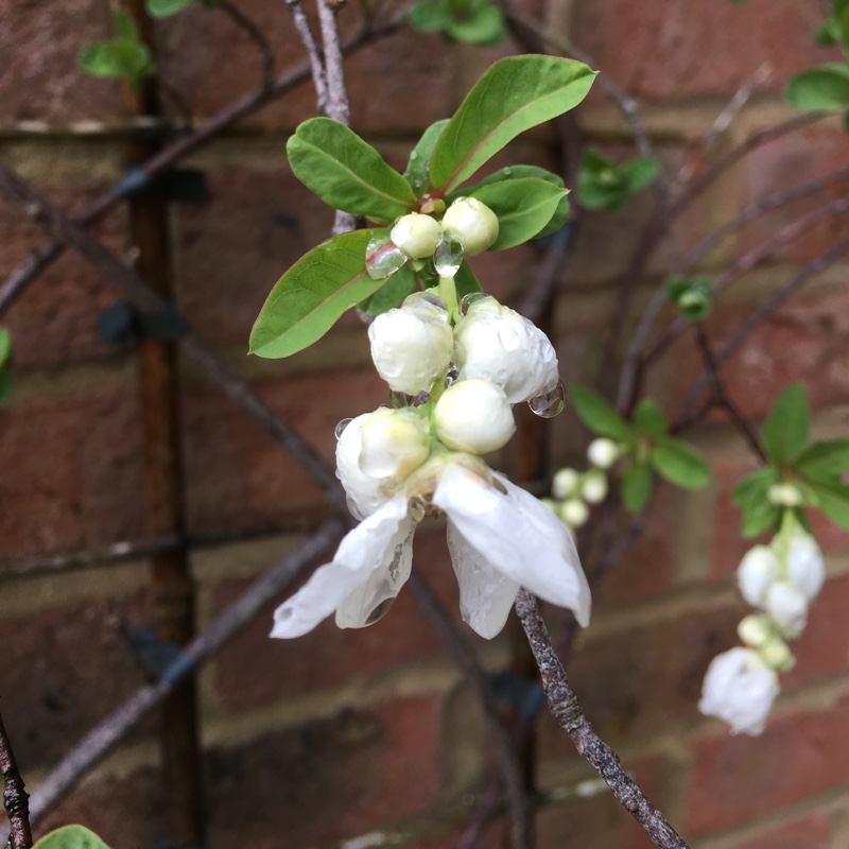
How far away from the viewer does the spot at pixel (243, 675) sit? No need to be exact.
That's 49 centimeters.

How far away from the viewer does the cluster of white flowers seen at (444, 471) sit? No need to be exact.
That's 22 centimeters.

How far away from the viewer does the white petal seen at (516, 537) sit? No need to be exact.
That's 21 centimeters.

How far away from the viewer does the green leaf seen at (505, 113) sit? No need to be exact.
That's 25 centimeters.

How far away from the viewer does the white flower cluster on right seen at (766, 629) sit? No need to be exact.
That's 40 centimeters.

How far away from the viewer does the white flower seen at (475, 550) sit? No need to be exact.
That's 23 centimeters.

